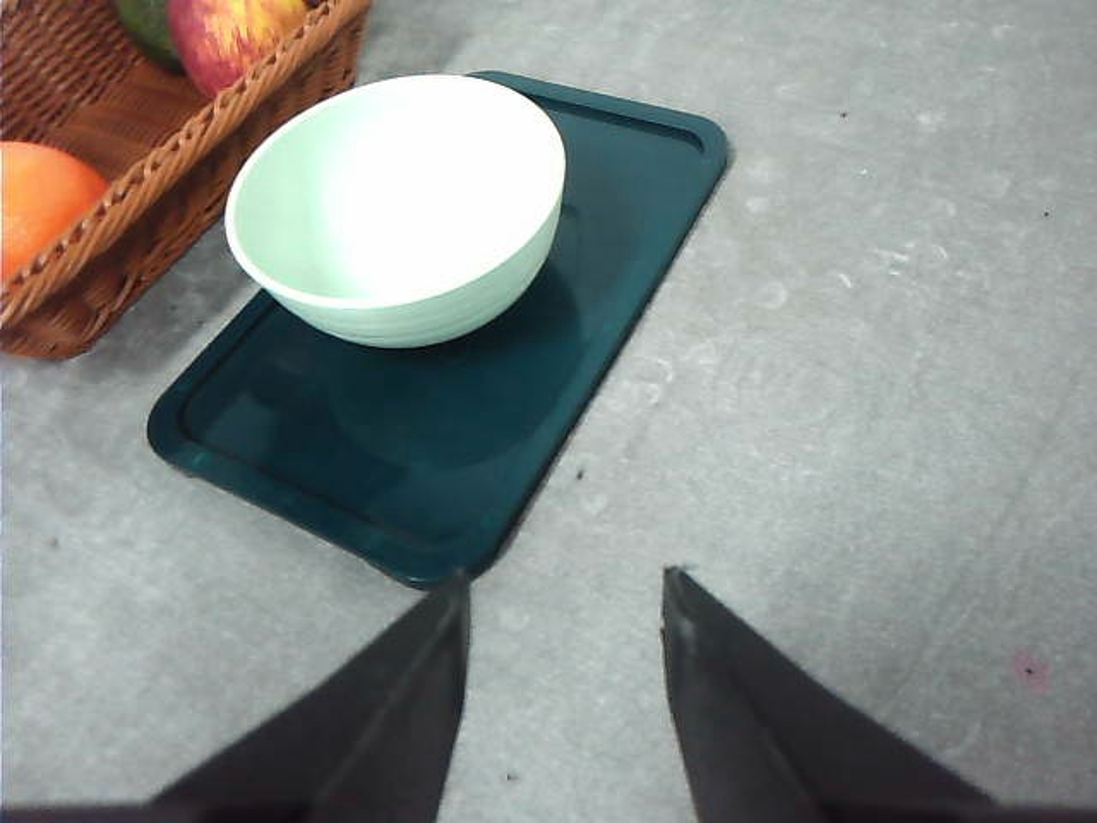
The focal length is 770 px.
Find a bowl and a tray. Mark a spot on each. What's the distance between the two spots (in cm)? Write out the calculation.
Bowl: at (395, 215), depth: about 35.5 cm
Tray: at (408, 455), depth: about 30.3 cm
Offset in the image plane: about 10.8 cm
Depth offset = 35.5 - 30.3 = 5.2 cm
Total distance = sqrt(offset in the image plane^2 + depth offset^2) = sqrt(10.8^2 + 5.2^2) = 12.0 cm
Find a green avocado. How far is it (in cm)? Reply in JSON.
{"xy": [146, 33], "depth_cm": 41.7}
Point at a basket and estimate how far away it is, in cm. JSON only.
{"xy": [168, 146], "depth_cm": 33.0}
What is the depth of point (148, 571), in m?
0.290
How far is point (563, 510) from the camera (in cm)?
28.8
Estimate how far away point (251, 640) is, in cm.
27.2
